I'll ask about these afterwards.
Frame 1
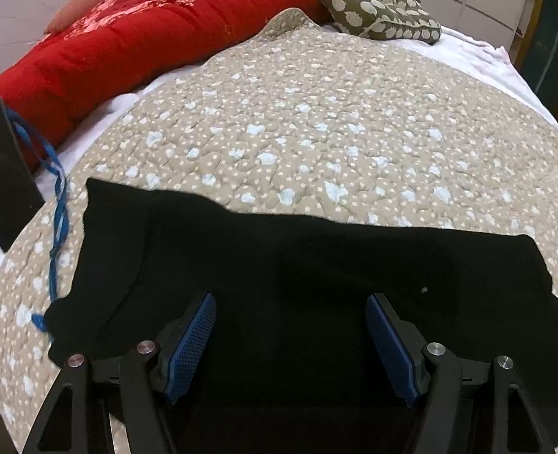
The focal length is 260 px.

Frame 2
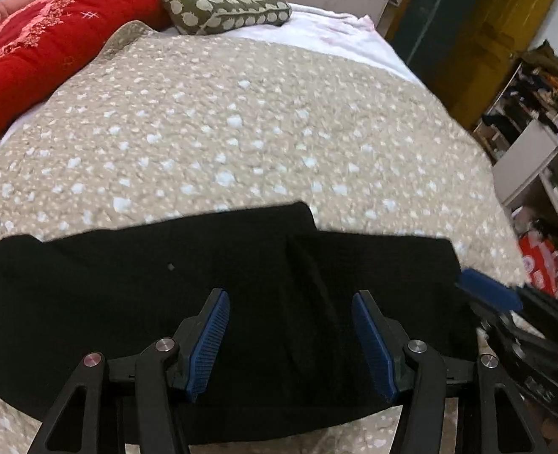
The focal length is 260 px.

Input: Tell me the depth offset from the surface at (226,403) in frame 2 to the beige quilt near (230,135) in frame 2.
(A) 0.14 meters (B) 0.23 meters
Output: (A) 0.14 meters
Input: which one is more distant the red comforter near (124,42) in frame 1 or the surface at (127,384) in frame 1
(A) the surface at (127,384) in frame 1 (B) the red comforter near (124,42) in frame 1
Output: (B) the red comforter near (124,42) in frame 1
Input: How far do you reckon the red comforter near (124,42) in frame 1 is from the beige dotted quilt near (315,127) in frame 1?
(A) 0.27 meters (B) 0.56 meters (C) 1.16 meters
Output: (A) 0.27 meters
